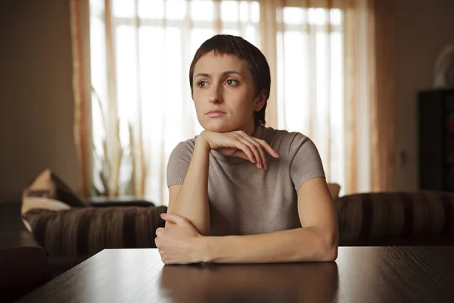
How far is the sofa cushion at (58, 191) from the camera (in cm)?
229.3
